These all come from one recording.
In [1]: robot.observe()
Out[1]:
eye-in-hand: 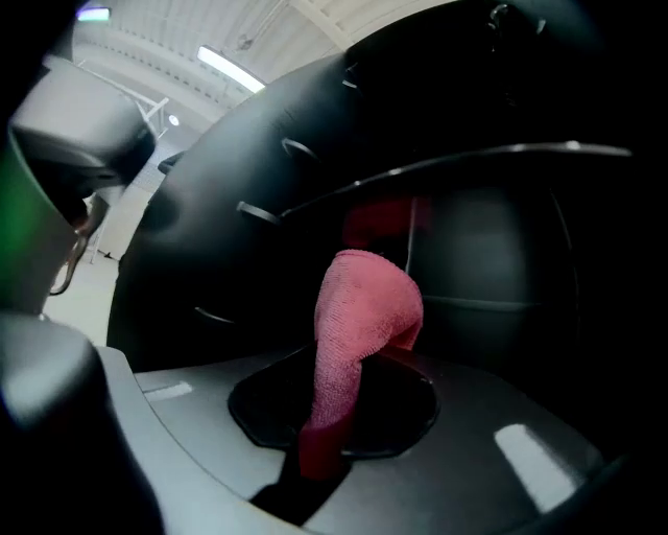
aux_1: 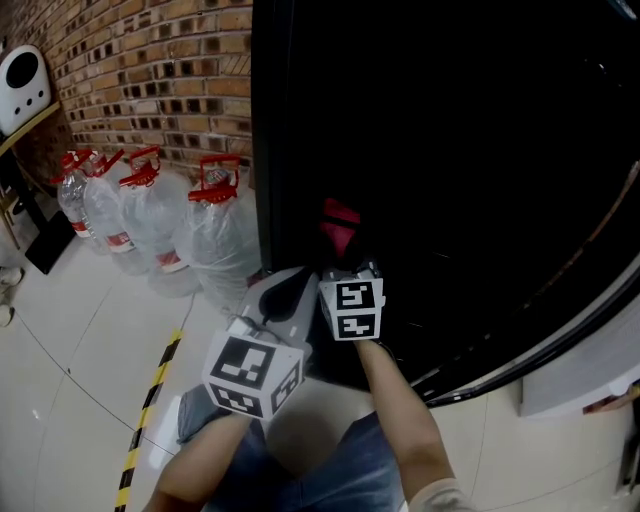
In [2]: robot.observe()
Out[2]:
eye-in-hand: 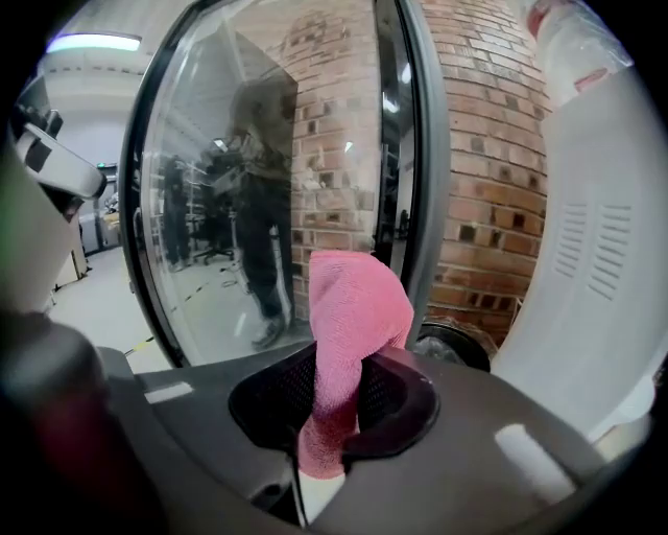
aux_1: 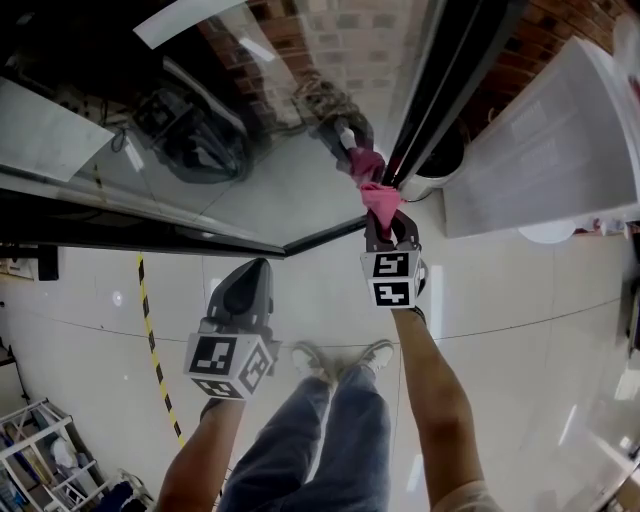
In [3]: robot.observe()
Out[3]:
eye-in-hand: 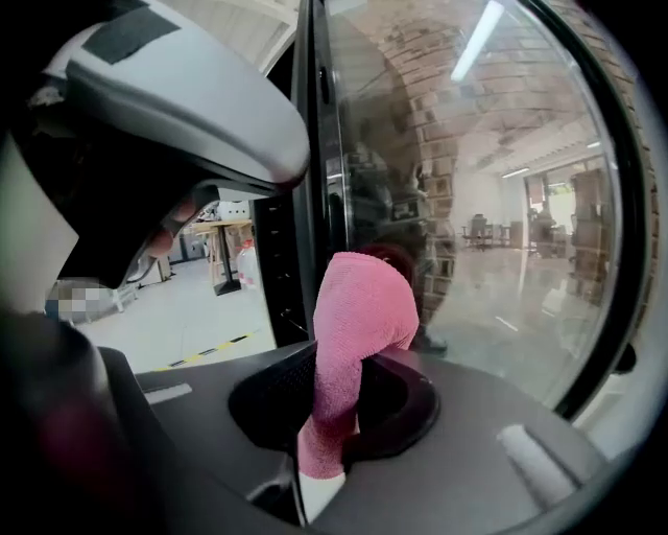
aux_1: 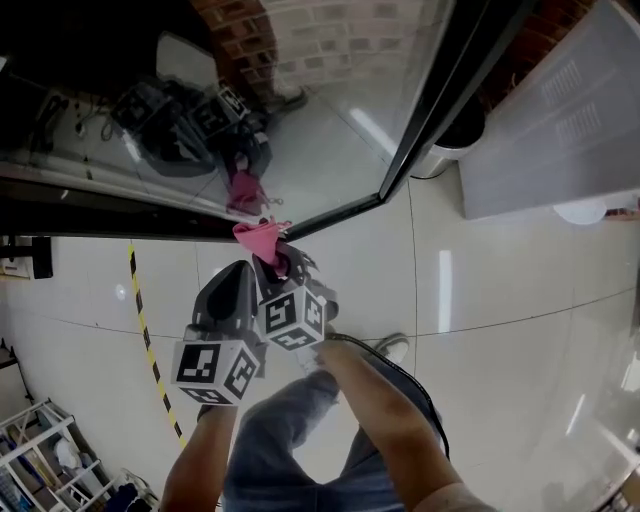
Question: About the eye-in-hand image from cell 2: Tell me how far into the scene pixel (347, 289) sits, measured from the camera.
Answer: 3.6 in

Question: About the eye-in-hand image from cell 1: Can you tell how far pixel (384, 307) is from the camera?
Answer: 3.4 in

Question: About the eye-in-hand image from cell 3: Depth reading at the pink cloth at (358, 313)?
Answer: 3.3 in

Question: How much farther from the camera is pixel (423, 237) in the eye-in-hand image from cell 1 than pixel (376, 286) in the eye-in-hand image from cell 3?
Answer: 7.3 in

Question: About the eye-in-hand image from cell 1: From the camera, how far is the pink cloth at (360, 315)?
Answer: 3.2 in

